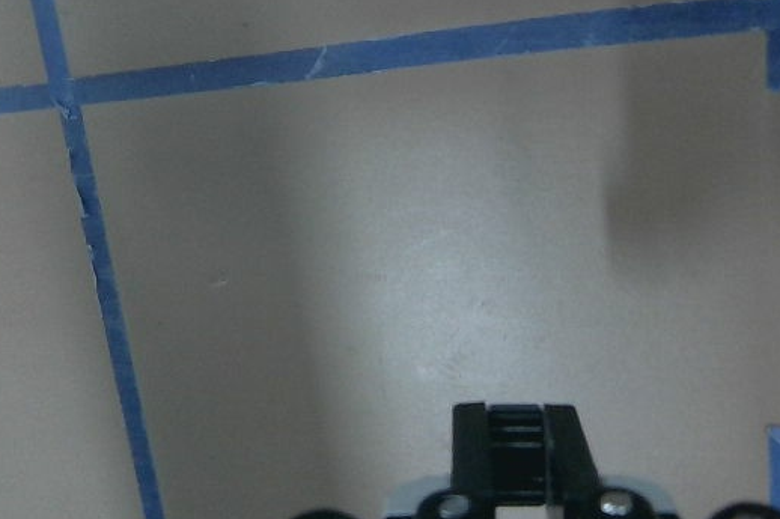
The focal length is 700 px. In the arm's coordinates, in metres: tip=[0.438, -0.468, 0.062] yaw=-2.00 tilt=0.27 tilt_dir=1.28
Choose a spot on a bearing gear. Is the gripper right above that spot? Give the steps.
Bearing gear: pixel (518, 417)
Going straight down, the gripper lands at: (513, 448)
Offset right in the picture ≈ 0.003 m
Offset up in the picture ≈ 0.011 m
Picture right, in the arm's axes = (cos(yaw), sin(yaw)) = (cos(-2.00), sin(-2.00)) = (-0.416, -0.909)
Picture up, in the arm's axes = (-sin(yaw), cos(yaw)) = (0.909, -0.416)
Move = offset right × picture right + offset up × picture up = 0.003 × (-0.416, -0.909) + 0.011 × (0.909, -0.416) = (0.009, -0.007) m
Goal = tip + move = (0.438, -0.468) + (0.009, -0.007) = (0.447, -0.475) m
Distance to move = √(0.009² + (-0.007)²) = 0.011 m
Lined up (within 0.02 m)? 0.011 < 0.02, so yes
